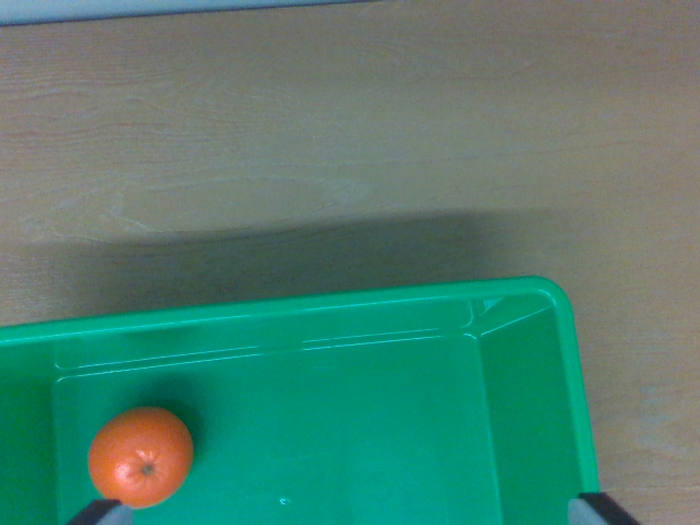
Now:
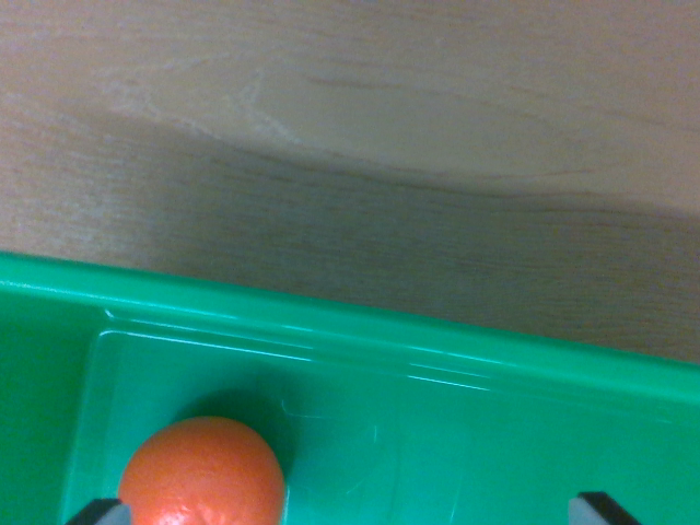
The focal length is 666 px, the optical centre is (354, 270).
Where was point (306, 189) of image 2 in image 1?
[167, 258]
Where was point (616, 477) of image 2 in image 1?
[401, 380]
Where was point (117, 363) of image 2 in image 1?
[72, 397]
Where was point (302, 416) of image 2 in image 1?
[199, 397]
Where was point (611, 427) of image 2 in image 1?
[390, 351]
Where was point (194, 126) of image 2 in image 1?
[86, 238]
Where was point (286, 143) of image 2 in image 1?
[147, 233]
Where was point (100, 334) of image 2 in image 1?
[57, 381]
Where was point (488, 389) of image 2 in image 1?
[311, 349]
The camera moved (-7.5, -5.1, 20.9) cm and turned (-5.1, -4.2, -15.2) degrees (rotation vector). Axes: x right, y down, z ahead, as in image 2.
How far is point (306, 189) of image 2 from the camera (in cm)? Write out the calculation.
Same point in image 1: (167, 258)
Lens distortion: small
With the camera's turn undone = (167, 258) rotated by (5.1, 4.2, 15.2) degrees = (234, 158)
Shift in x = 234 - 306 = -72 px
Pixels from centre = 234 - 354 = -120 px
Depth = (focal length * move right - pixels from centre * move ahead) / shift = (666 * (-7.5) - (-120) * 20.9) / (-72) = (-4995 - (-2508)) / (-72) = -2487 / (-72) = 34.5 cm
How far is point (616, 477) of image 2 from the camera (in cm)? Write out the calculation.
Same point in image 1: (401, 380)
Lens distortion: small
With the camera's turn undone = (401, 380) rotated by (5.1, 4.2, 15.2) degrees = (426, 336)
Shift in x = 426 - 616 = -190 px
Pixels from centre = 426 - 354 = 72 px
Depth = (focal length * move right - pixels from centre * move ahead) / shift = (666 * (-7.5) - 72 * 20.9) / (-190) = (-4995 - 1504.8) / (-190) = -6499.8 / (-190) = 34.2 cm
